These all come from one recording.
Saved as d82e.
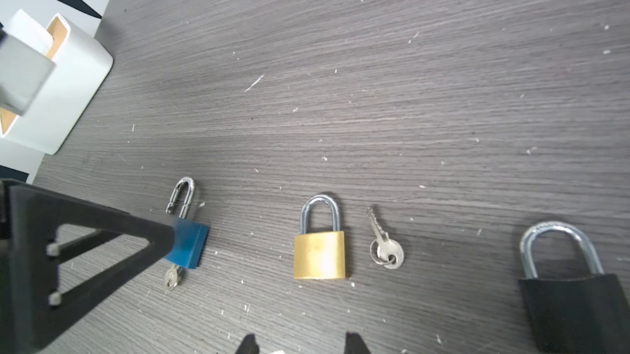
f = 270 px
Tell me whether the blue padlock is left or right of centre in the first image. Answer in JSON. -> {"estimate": "left"}
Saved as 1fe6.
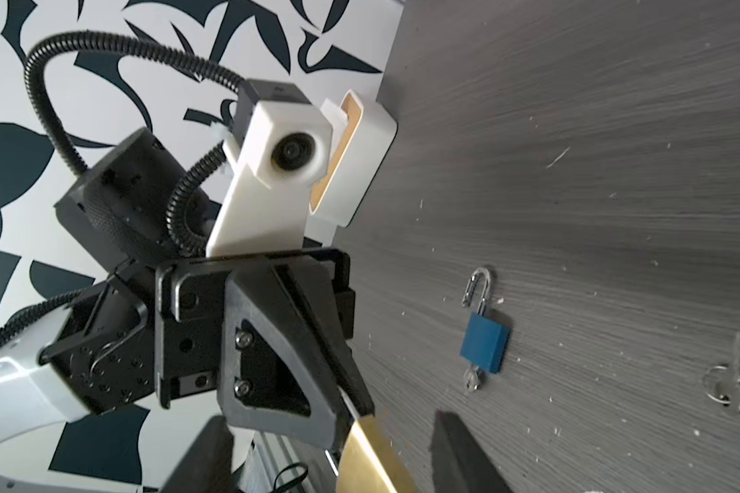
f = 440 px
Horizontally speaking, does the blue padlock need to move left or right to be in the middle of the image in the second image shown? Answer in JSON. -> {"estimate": "left"}
